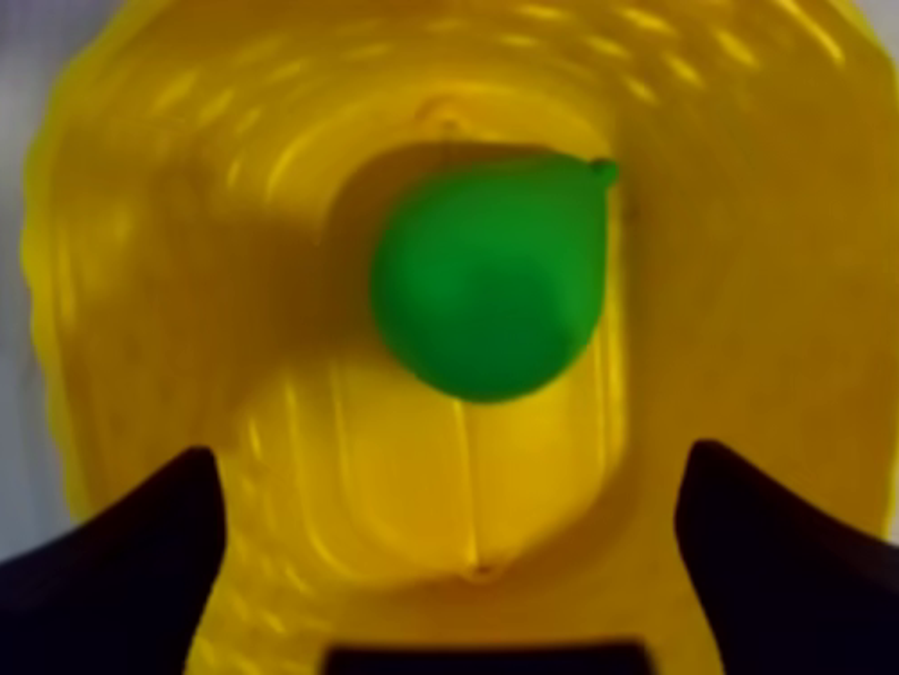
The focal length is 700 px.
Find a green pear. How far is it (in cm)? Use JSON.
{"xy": [490, 275], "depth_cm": 20.3}
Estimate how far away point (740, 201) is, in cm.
19.1
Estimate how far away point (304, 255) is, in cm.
21.6
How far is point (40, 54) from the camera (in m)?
0.203
